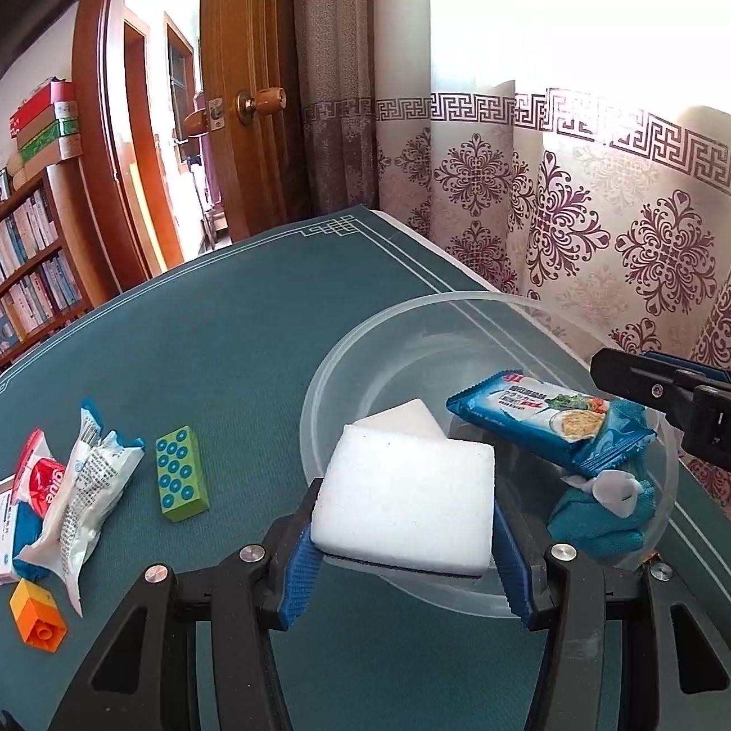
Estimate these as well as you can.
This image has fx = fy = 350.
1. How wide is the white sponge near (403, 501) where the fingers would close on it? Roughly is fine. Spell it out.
Two inches.
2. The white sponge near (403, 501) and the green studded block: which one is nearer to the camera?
The white sponge.
